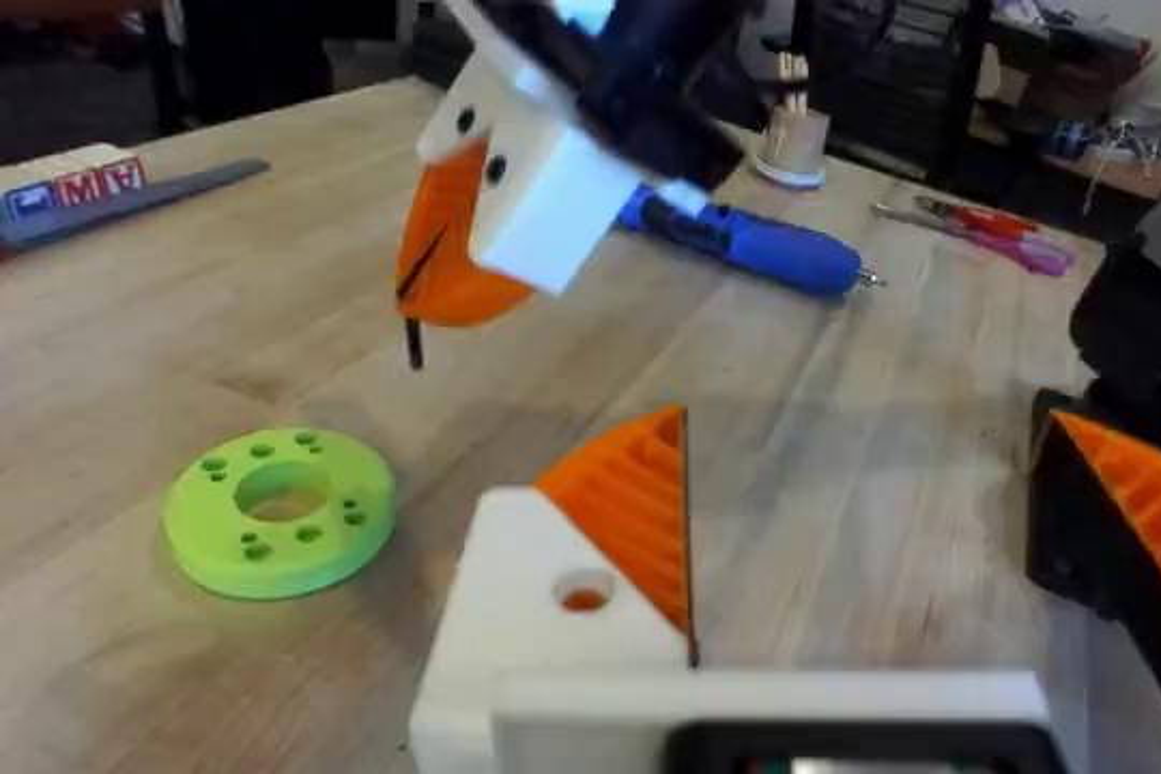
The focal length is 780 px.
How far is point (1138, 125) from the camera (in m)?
1.68
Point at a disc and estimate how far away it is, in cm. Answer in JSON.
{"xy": [282, 510], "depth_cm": 34.9}
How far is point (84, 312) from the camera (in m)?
0.44
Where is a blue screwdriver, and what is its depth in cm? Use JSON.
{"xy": [751, 244], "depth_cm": 60.9}
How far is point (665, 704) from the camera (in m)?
0.11
